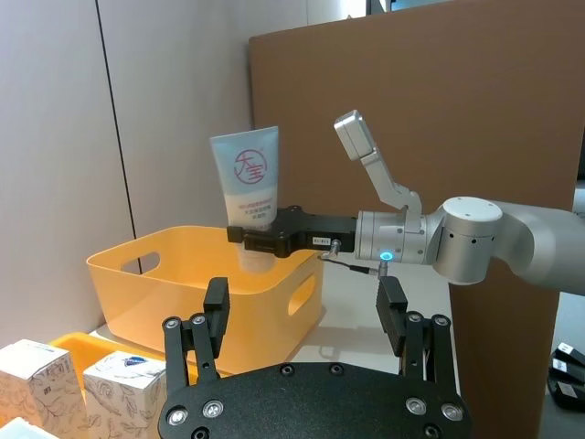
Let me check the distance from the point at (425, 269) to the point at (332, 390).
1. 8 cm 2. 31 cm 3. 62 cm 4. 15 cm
3.
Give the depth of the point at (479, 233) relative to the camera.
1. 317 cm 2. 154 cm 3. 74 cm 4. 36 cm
4.
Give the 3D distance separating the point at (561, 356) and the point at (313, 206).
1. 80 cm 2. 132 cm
2.
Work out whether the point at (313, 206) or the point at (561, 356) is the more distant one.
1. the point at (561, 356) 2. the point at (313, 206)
1.
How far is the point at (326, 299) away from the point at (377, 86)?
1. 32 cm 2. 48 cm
2.
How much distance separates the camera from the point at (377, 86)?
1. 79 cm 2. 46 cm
1.
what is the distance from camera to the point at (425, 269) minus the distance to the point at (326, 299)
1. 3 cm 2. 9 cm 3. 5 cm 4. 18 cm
2.
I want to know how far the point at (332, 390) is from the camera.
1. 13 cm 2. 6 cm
1.
